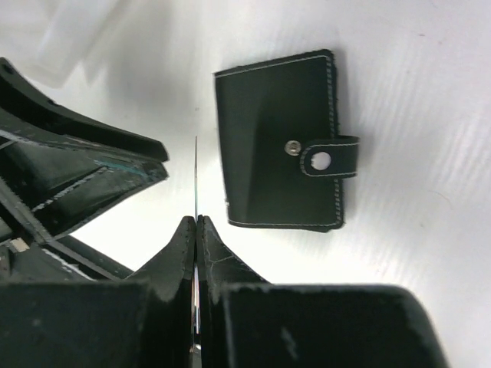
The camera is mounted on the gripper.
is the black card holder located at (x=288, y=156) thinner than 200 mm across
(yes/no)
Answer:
Yes
